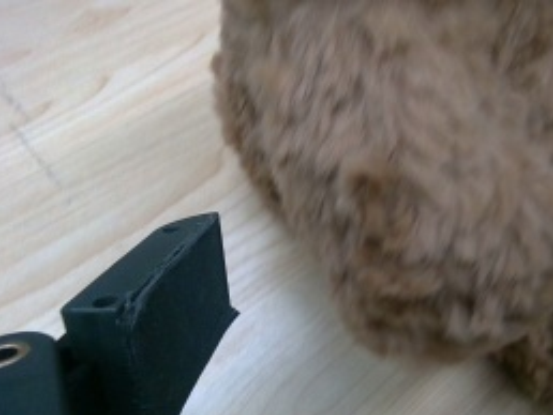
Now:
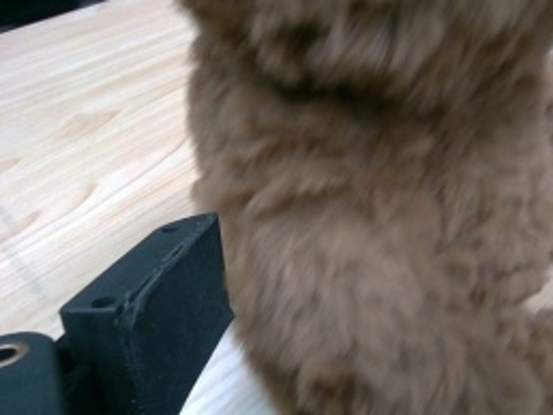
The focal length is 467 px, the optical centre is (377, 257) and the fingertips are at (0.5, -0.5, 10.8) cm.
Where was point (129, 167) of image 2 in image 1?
[145, 61]
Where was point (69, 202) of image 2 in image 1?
[83, 93]
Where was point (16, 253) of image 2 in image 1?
[29, 140]
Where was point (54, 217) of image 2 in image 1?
[67, 107]
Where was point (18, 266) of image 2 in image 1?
[32, 152]
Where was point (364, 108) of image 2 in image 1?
out of view
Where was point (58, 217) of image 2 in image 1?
[72, 107]
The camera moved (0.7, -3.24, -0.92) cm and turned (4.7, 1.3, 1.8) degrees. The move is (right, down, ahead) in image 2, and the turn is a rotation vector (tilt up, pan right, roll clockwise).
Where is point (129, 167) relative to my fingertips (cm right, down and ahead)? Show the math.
Same point in image 1: (145, 61)
Lens distortion: small
Corrected for the turn = (145, 61) rotated by (-4.7, -1.3, -1.8) degrees = (133, 110)
Shift in y = 110 − 167 = -57 px
Pixels from centre = 110 − 257 = -147 px
Depth = (focal length × move down − pixels from centre × move ahead) / shift = (467 × (-3.24) − (-147) × (-0.92)) / (-57) = (-1513.08 − 135.24) / (-57) = -1648.32 / (-57) = 28.9 cm
Right of the camera = (x − centre x) × depth / focal length = (129 − 377) × 28.9 / 467 = -15.3 cm
Down from the camera = (y − centre y) × depth / focal length = (167 − 257) × 28.9 / 467 = -5.6 cm
Offset = (right, down, depth) − fingertips = (-15.3, -5.6, 28.9) − (0.5, -0.5, 10.8) = (-15.8, -5.1, 18.1) cm
Is that point where the fingertips would close? no
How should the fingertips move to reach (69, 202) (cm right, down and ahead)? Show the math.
Same point in image 1: (83, 93)
Lens distortion: small
Corrected for the turn = (83, 93) rotated by (-4.7, -1.3, -1.8) degrees = (71, 142)
Shift in y = 142 − 202 = -60 px
Pixels from centre = 142 − 257 = -115 px
Depth = (focal length × move down − pixels from centre × move ahead) / shift = (467 × (-3.24) − (-115) × (-0.92)) / (-60) = (-1513.08 − 105.8) / (-60) = -1618.88 / (-60) = 27.0 cm
Right of the camera ≈ -18.0 cm
Down from the camera ≈ -3.2 cm
Offset = (right, down, depth) − fingertips = (-18.0, -3.2, 27.0) − (0.5, -0.5, 10.8) = (-18.5, -2.7, 16.2) cm
Is that point where the fingertips would close? no
